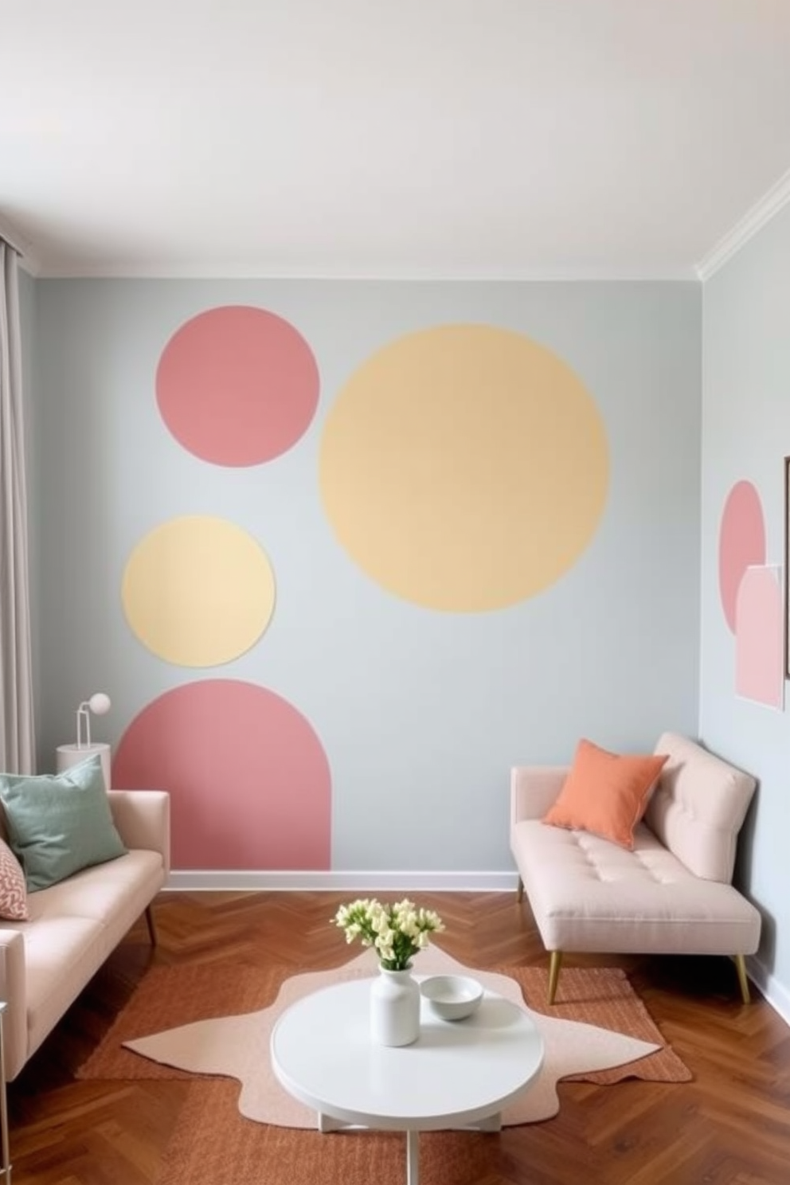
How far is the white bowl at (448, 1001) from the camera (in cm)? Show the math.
Opposite edges: (421, 993), (484, 993)
Actual size ≈ 16.4 cm
Apparent size = 484 − 421 = 63 px
Focal length ≈ 960 px
Depth = focal length × actual size ÷ apparent size = 960 × 16.4 ÷ 63 = 249.9 cm
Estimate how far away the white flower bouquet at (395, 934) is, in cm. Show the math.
Opposite edges: (336, 927), (444, 928)
Actual size ≈ 26.6 cm
Apparent size = √((444 − 336)² + (928 − 927)²) = 108 px
Depth = focal length × actual size ÷ apparent size = 960 × 26.6 ÷ 108 = 236.4 cm
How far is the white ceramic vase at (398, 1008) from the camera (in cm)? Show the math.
Opposite edges: (396, 970), (396, 1048)
Actual size ≈ 18.9 cm
Apparent size = 1048 − 970 = 78 px
Depth = focal length × actual size ÷ apparent size = 960 × 18.9 ÷ 78 = 232.6 cm
